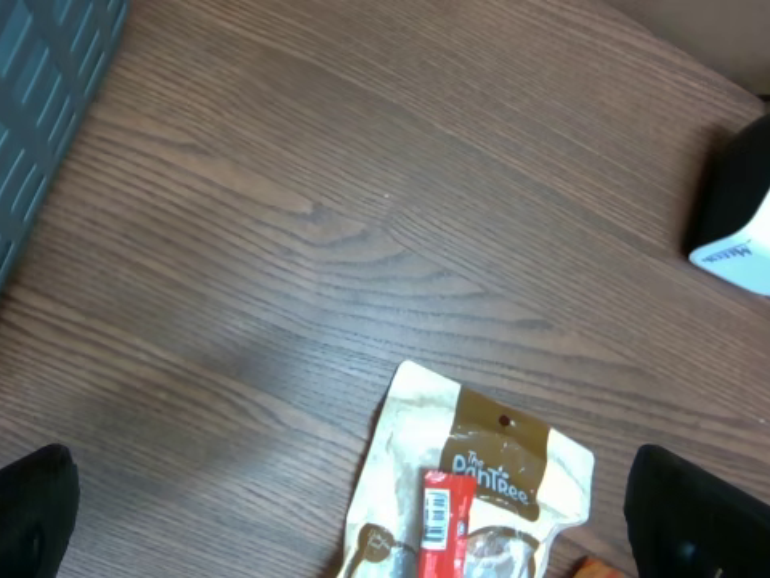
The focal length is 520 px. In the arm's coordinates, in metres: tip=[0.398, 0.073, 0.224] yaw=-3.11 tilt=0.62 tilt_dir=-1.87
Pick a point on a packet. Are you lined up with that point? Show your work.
Packet: at (446, 431)
Going straight down, the gripper lands at: (254, 390)
Gap right in the picture ≈ 0.118 m
Gap up in the picture ≈ -0.024 m
Picture right, in the arm's axes = (cos(yaw), sin(yaw)) = (cos(-3.11), sin(-3.11)) = (-1.000, -0.032)
Picture up, in the arm's axes = (-sin(yaw), cos(yaw)) = (0.032, -1.000)
Move = gap right × picture right + gap up × picture up = 0.118 × (-1.000, -0.032) + (-0.024) × (0.032, -1.000) = (-0.119, 0.020) m
Target = tip + move = (0.398, 0.073) + (-0.119, 0.020) = (0.279, 0.093) m
Length of the move = √((-0.119)² + 0.020²) = 0.121 m
Lined up (within 0.02 m)? 0.121 ≥ 0.02, so no
